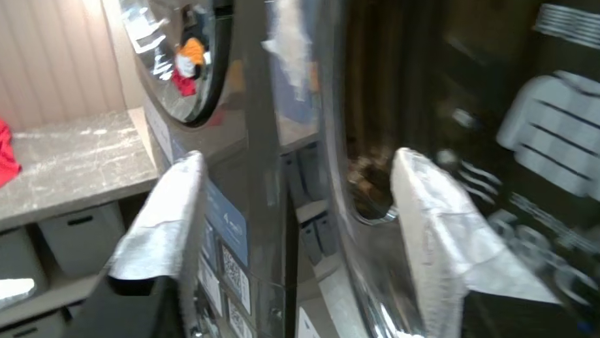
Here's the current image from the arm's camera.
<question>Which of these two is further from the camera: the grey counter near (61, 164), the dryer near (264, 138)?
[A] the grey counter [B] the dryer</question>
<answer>A</answer>
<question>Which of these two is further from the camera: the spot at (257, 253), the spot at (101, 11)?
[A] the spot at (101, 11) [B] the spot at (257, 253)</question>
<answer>A</answer>
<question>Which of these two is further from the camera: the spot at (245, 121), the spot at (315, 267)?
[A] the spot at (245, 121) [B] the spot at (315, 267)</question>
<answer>A</answer>
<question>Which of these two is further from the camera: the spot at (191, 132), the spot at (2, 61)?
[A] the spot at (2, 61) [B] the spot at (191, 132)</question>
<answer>A</answer>
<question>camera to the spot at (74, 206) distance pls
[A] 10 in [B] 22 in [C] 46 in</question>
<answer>C</answer>
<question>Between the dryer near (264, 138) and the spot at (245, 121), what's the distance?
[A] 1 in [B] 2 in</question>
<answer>A</answer>
